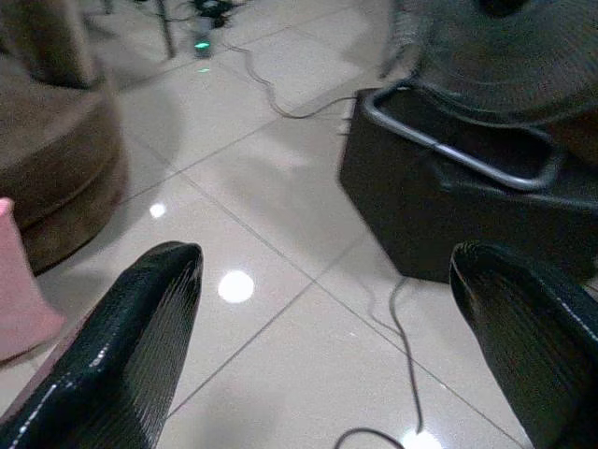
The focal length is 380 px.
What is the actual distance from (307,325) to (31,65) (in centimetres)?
83.2

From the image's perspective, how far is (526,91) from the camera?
670 millimetres

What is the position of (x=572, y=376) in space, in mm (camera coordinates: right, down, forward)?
(45, 25, 62)

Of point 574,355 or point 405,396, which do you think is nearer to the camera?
point 574,355

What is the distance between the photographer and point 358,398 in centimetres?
76.2

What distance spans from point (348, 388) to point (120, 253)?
62.8 cm

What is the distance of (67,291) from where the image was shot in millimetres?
870

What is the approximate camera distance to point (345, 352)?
2.702ft

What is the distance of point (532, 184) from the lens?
0.71 meters

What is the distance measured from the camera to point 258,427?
0.72m

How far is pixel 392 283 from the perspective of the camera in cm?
94.1

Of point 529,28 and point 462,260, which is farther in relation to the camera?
point 529,28

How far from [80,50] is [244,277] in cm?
62.6

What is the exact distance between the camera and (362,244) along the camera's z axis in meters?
1.02

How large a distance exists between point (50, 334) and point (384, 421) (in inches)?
27.29

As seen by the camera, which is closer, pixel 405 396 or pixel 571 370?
pixel 571 370

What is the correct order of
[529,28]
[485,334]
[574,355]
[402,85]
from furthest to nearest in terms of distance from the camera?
[402,85] → [529,28] → [485,334] → [574,355]

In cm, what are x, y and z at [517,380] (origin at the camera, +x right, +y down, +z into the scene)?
(4.4, 3.2, 7.7)

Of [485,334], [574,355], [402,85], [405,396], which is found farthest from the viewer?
[402,85]

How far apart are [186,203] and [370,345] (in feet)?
2.05

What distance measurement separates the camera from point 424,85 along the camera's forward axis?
0.80m

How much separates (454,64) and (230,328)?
708mm

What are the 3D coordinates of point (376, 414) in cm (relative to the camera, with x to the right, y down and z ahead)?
(15.1, 37.9, 74.4)
